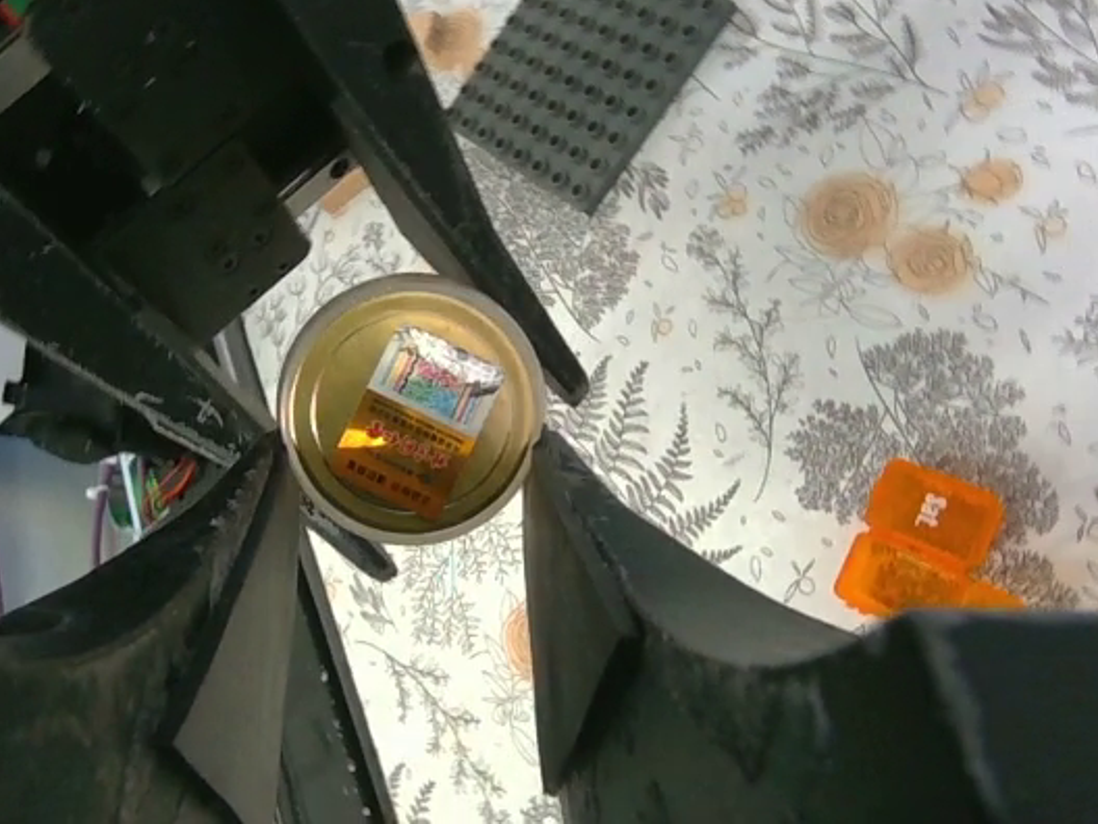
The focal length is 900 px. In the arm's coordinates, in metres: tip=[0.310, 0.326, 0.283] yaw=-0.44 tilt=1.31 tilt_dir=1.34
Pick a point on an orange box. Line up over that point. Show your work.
Orange box: at (930, 506)
Going straight down, the gripper lands at: (411, 445)
Error right in the picture ≈ 0.039 m
Error up in the picture ≈ 0.021 m (measured in the arm's xy plane; from this camera angle, the point appears below the landing spot)
Picture right, in the arm's axes = (cos(yaw), sin(yaw)) = (cos(-0.44), sin(-0.44)) = (0.905, -0.426)
Picture up, in the arm's axes = (-sin(yaw), cos(yaw)) = (0.426, 0.905)
Move = error right × picture right + error up × picture up = 0.039 × (0.905, -0.426) + 0.021 × (0.426, 0.905) = (0.044, 0.002) m
New position = tip + move = (0.310, 0.326) + (0.044, 0.002) = (0.354, 0.328) m
Distance to move = √(0.044² + 0.002²) = 0.044 m
Lined up to begin with (within 0.02 m)? 0.044 ≥ 0.02, so no
